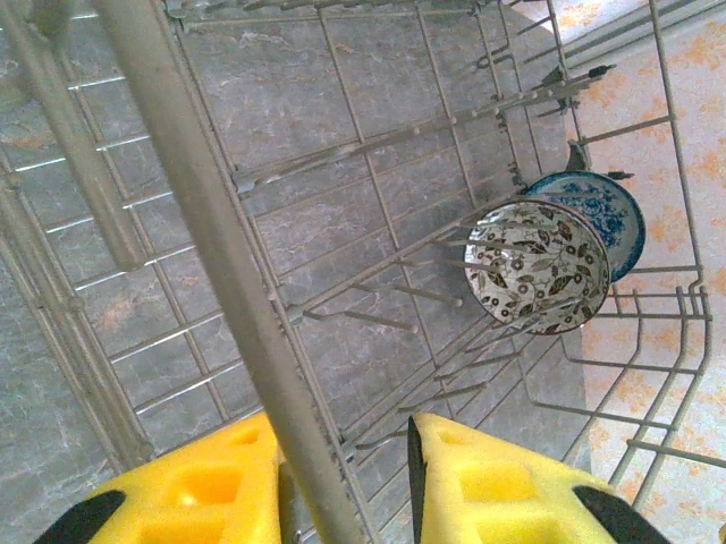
Question: Not the pixel distance, the real one: how far is point 489,61 from the brown-patterned bowl at 535,266?
a) 133 millimetres
b) 40 millimetres
c) 73 millimetres
d) 245 millimetres
Answer: d)

Question: If you measured straight from the blue-white bowl at 613,209 to point 89,340 with a ruler, what would you get?
a) 660 millimetres
b) 419 millimetres
c) 1038 millimetres
Answer: b)

Question: At what distance from the camera does point 489,61 appear?
a) 240 millimetres
b) 492 millimetres
Answer: b)

Question: Is the blue-white bowl at 613,209 or is point 222,408 the farther one from the camera?
a) point 222,408
b) the blue-white bowl at 613,209
Answer: b)

Question: Not the pixel distance, the real one: how far is point 408,239 from point 222,408?
a) 212 millimetres
b) 339 millimetres
c) 543 millimetres
Answer: a)

Question: Where along the depth axis is the brown-patterned bowl at 535,266, counting from the camera?
a) 408 millimetres
b) 207 millimetres
Answer: a)

Question: Point 448,179 is less than 290 millimetres from camera, true?
a) No
b) Yes
Answer: a)

